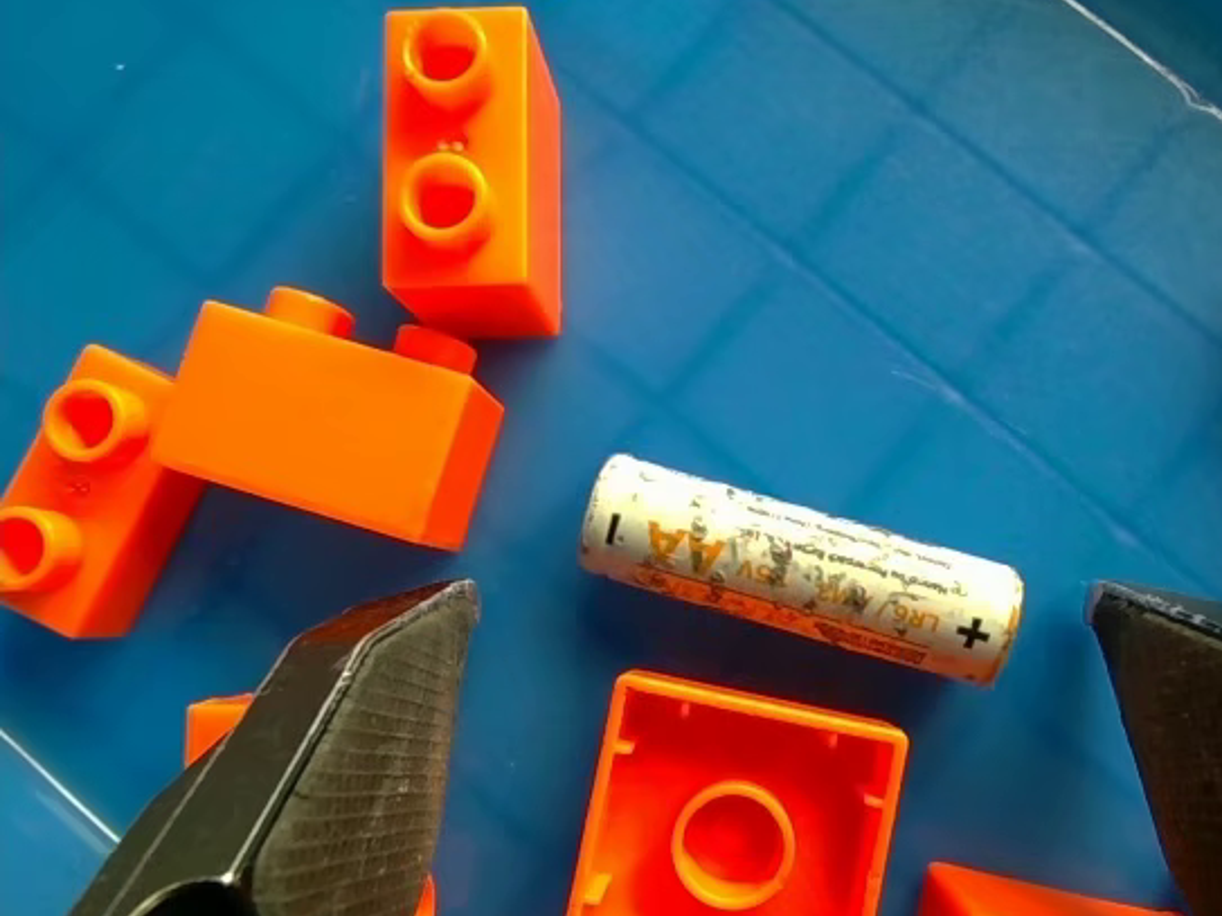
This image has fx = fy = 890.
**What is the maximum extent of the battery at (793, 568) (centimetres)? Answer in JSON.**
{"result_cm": 4.7}

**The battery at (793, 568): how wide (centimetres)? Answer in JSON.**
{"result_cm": 1.3}

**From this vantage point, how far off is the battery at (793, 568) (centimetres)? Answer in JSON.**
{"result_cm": 9.3}

